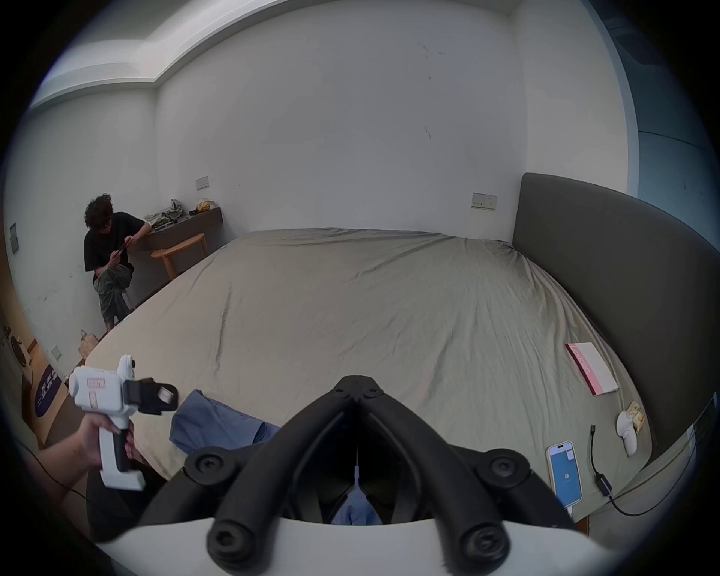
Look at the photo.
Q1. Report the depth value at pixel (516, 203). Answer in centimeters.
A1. 108.5cm

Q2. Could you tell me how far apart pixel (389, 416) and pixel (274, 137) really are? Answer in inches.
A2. 64.3in

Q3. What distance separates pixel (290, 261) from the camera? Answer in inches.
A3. 38.3in

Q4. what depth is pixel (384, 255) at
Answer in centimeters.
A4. 100.1cm

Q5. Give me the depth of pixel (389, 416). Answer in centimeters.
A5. 7.1cm

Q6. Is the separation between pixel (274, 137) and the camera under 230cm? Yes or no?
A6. Yes

